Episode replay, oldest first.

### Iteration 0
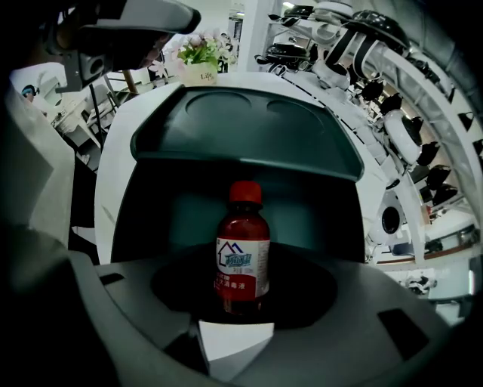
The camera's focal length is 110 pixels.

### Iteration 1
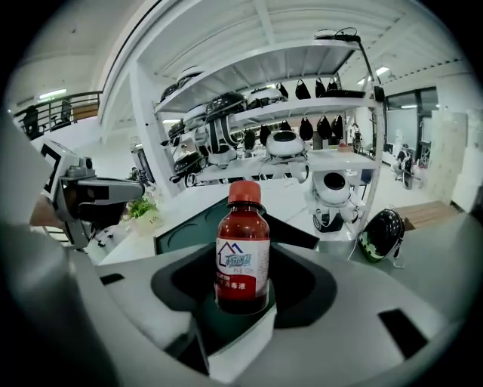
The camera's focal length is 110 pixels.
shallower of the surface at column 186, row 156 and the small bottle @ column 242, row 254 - the small bottle @ column 242, row 254
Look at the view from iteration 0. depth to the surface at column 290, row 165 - 10.0 cm
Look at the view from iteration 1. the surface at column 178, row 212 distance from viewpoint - 48.3 cm
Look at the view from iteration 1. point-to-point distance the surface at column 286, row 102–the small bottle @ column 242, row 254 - 82.7 cm
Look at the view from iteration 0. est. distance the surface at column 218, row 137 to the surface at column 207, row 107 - 6.1 cm
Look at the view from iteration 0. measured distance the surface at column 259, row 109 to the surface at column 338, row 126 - 11.5 cm
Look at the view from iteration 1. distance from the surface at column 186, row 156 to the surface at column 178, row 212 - 99.6 cm
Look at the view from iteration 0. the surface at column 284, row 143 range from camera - 10.8 cm
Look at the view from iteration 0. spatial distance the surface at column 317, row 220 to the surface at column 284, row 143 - 11.0 cm
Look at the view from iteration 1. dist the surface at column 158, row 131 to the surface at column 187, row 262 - 153.8 cm
